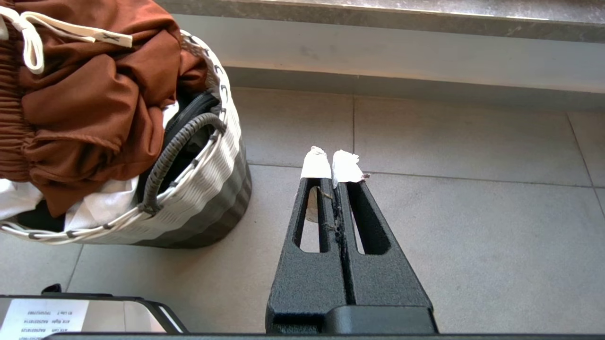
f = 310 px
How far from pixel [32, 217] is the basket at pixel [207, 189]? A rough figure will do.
Somewhere around 207 mm.

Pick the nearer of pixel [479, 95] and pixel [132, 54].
Pixel [132, 54], it seems.

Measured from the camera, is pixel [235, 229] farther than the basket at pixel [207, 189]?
yes

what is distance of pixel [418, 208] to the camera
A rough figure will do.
Looks like 735 mm.

